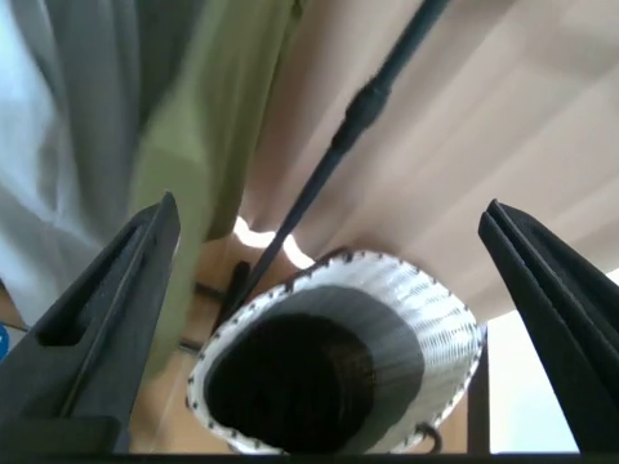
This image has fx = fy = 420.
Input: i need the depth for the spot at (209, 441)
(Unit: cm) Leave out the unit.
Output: 92.4
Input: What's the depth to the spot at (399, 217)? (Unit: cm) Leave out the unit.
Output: 107.9
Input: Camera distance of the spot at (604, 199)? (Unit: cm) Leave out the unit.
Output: 88.1
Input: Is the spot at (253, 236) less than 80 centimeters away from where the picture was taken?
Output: no
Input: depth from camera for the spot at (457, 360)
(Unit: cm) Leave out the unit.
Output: 83.5
